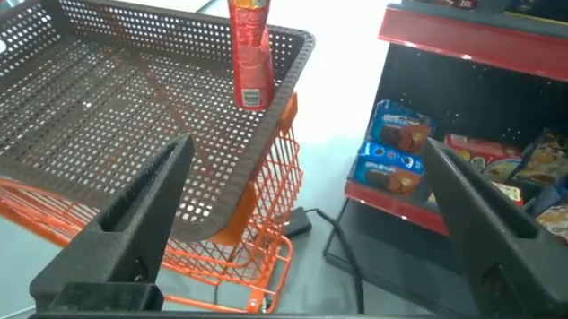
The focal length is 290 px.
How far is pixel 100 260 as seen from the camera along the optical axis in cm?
7.0

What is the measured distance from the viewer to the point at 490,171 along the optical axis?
667mm

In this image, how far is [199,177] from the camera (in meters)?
0.388

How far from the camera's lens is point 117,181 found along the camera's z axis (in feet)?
1.255

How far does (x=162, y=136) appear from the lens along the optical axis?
43.1 centimetres
